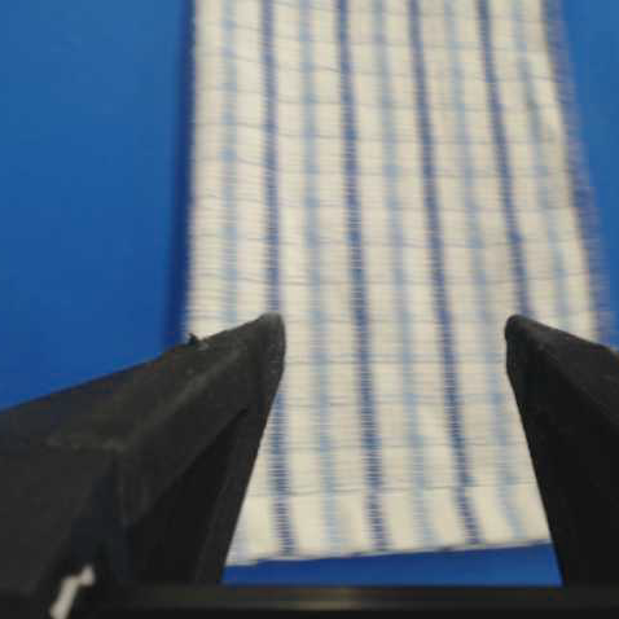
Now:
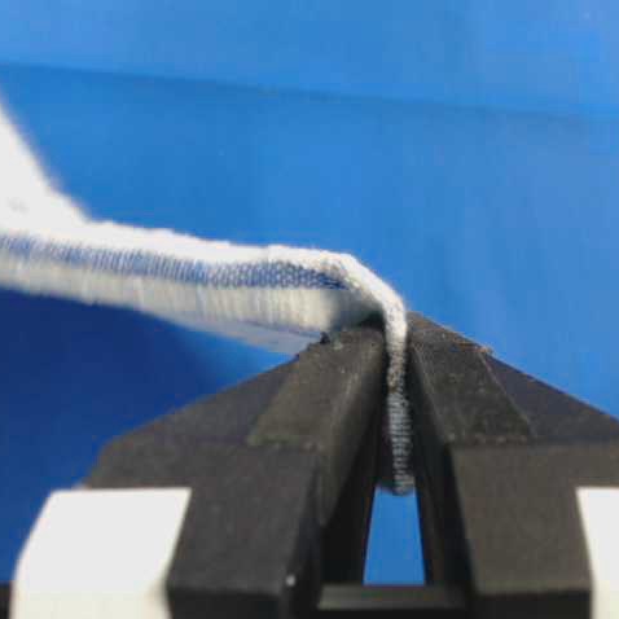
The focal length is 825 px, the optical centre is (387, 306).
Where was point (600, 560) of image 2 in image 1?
on the gripper
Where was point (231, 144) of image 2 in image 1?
out of view
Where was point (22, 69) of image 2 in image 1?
out of view
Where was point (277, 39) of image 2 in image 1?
out of view
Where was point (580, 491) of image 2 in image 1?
on the gripper
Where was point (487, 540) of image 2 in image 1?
on the gripper
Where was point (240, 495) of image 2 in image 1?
on the gripper
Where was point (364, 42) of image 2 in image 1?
out of view
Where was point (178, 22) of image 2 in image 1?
out of view
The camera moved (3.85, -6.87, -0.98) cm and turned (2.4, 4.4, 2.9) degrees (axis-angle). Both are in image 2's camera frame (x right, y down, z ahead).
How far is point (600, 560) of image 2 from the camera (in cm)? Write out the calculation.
In image 1: it moves with the camera, so can't triangulate
Depth by eye ≈ 7.4 cm
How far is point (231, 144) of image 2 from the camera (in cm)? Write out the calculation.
In image 1: out of view, so can't triangulate
Depth by eye ≈ 34.2 cm
